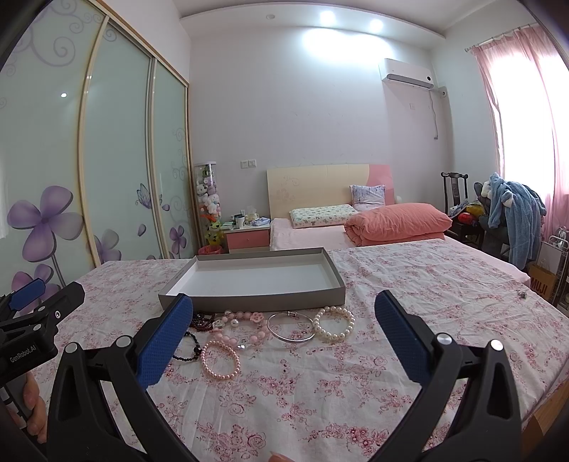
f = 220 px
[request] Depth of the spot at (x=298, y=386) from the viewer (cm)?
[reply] 18.9 centimetres
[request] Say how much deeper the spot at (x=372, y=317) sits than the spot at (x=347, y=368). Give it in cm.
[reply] 8.3 centimetres
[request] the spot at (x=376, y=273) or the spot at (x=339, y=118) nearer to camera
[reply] the spot at (x=376, y=273)
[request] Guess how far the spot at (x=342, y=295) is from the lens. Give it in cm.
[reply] 33.0 centimetres
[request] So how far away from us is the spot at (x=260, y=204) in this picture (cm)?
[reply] 244.9 centimetres
